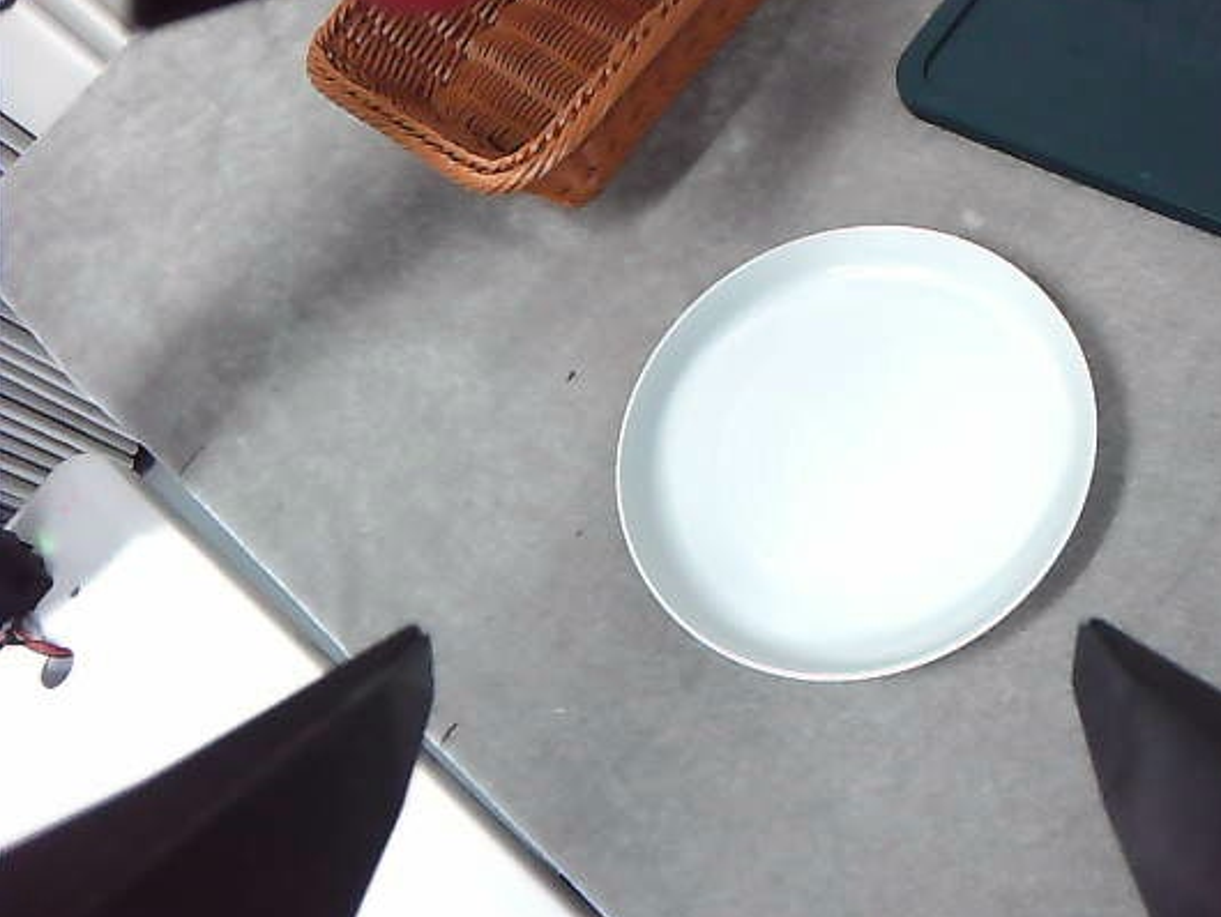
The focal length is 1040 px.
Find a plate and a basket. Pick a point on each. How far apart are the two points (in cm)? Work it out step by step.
Plate: at (855, 448), depth ~ 40.3 cm
Basket: at (586, 44), depth ~ 54.9 cm
Difference in the image plane ~ 24.3 cm
Depth difference = 54.9 - 40.3 = 14.6 cm
Straight-line distance = sqrt(difference in the image plane**2 + depth difference**2) = sqrt(24.3**2 + 14.6**2) = 28.3 cm
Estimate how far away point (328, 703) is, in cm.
10.0
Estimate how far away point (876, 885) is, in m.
0.337
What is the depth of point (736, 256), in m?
0.468
